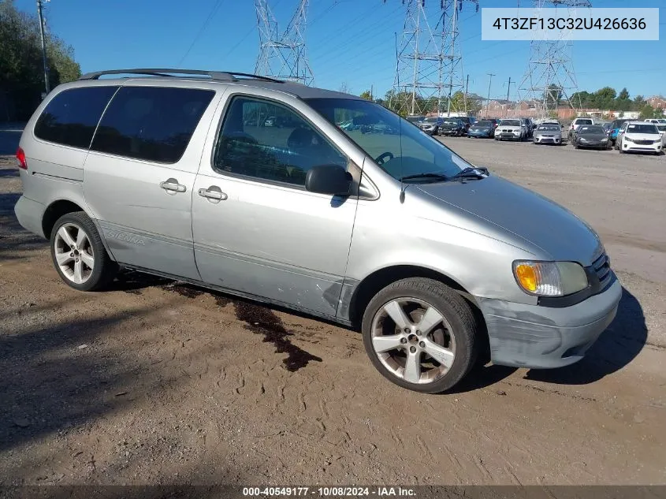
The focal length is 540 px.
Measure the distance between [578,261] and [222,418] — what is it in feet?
7.71

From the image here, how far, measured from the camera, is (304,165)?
12.4 ft

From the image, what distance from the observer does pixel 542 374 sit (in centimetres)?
387

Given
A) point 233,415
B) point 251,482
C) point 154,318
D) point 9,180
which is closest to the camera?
point 251,482

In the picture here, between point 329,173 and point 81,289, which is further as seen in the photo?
point 81,289

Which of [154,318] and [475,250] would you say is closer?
[475,250]

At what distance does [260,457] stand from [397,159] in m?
2.23

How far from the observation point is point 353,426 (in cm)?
314

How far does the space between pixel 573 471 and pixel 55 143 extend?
15.8 ft

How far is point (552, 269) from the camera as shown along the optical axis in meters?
3.19

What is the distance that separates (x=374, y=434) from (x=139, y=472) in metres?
1.27

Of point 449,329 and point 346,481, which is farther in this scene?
point 449,329

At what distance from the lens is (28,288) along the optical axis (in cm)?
509

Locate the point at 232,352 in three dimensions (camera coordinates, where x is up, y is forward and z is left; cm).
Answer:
(-76, 399, 75)

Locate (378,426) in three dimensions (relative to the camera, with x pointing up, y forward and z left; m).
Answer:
(-1.04, 3.15, -0.27)

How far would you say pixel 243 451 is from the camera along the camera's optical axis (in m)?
2.88

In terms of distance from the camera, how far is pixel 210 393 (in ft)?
11.2

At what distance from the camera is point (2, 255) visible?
6109 mm

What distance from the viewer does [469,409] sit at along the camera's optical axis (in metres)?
3.39

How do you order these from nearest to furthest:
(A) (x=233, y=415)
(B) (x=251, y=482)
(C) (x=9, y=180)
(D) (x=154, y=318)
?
(B) (x=251, y=482) → (A) (x=233, y=415) → (D) (x=154, y=318) → (C) (x=9, y=180)

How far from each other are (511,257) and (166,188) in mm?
2591

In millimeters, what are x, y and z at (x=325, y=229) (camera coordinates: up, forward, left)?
(132, 3605, 53)

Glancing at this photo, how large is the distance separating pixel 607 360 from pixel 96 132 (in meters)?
4.57
